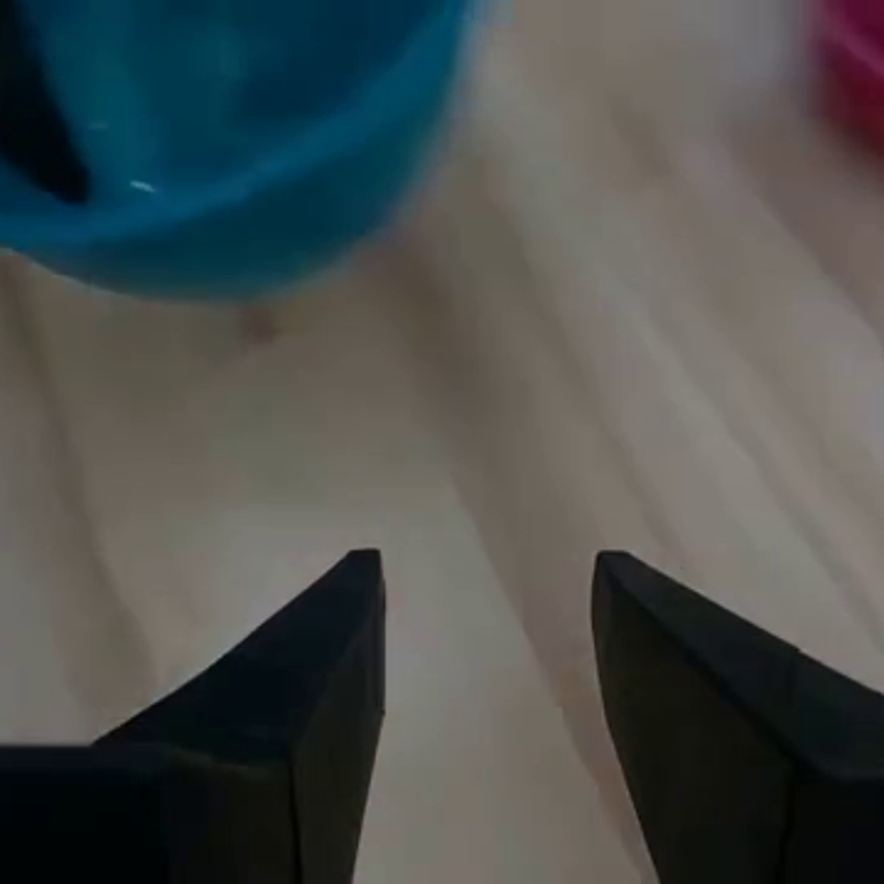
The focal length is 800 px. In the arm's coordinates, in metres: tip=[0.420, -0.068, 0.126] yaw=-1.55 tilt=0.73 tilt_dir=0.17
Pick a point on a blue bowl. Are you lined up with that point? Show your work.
Blue bowl: at (283, 195)
Spot straight below the gripper: (505, 666)
Gap right in the picture ≈ -0.041 m
Gap up in the picture ≈ 0.088 m
Picture right, in the arm's axes = (cos(yaw), sin(yaw)) = (cos(-1.55), sin(-1.55)) = (0.021, -1.000)
Picture up, in the arm's axes = (-sin(yaw), cos(yaw)) = (1.000, 0.021)
Move = gap right × picture right + gap up × picture up = -0.041 × (0.021, -1.000) + 0.088 × (1.000, 0.021) = (0.087, 0.043) m
Target = tip + move = (0.420, -0.068) + (0.087, 0.043) = (0.507, -0.025) m
Length of the move = √(0.087² + 0.043²) = 0.097 m
Lined up (within 0.02 m)? 0.097 ≥ 0.02, so no
